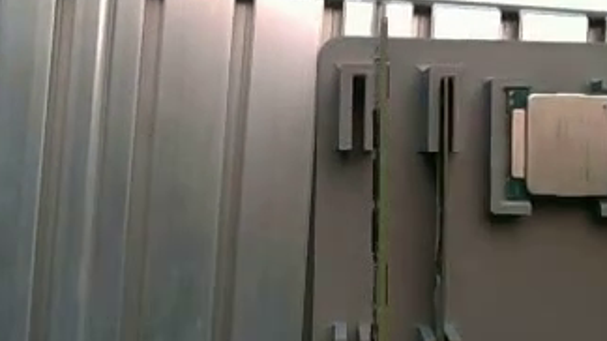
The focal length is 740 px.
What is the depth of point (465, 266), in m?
0.316
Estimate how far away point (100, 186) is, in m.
0.325
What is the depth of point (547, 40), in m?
0.331
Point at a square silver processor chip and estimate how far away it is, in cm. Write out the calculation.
Position in the image: (574, 154)
Opposite edges: (575, 94), (575, 195)
Size in pixels = 195 - 94 = 101 px
Physical size ≈ 4.2 cm
Depth = focal length * physical size / size in pixels = 740 * 4.2 / 101 = 30.8 cm
